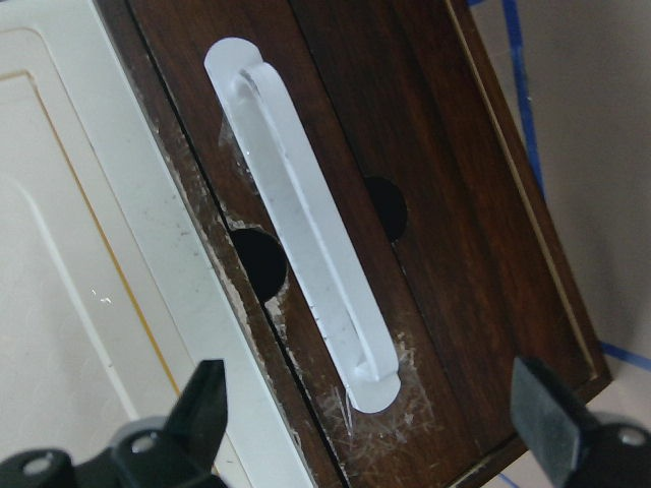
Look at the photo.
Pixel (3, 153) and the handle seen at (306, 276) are 148 mm apart.
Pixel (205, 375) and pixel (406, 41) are 230 mm apart.
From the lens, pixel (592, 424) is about 101 mm away.
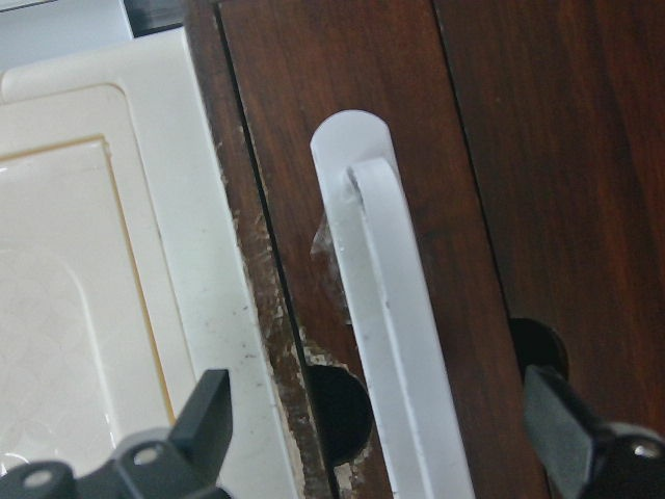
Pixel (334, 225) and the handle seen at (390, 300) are 42 mm apart.
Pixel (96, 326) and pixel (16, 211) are 52 mm apart.
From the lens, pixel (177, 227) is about 184 mm away.
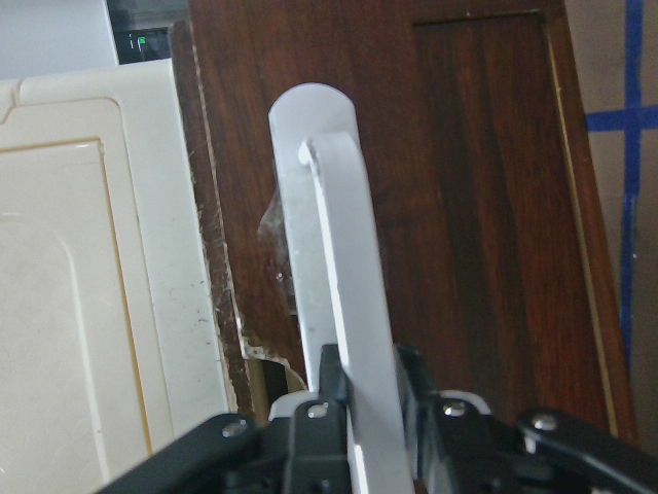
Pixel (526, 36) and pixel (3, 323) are 296 mm apart.
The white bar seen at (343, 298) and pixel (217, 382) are 128 mm apart.
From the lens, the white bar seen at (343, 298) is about 133 mm away.
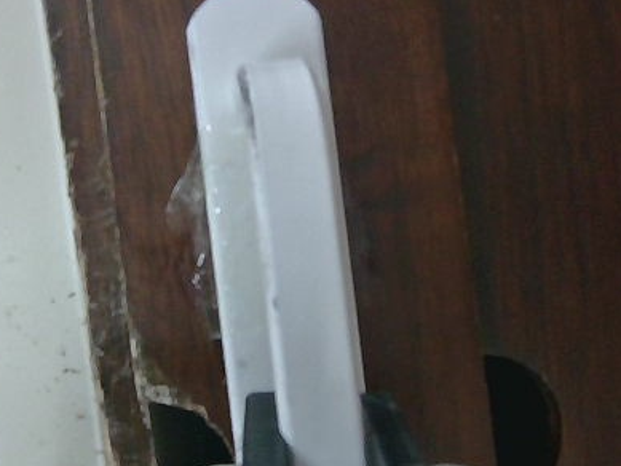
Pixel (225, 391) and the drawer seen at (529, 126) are 99 mm apart.
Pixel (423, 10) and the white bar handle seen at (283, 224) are 81 mm apart.
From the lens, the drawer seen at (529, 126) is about 189 mm away.
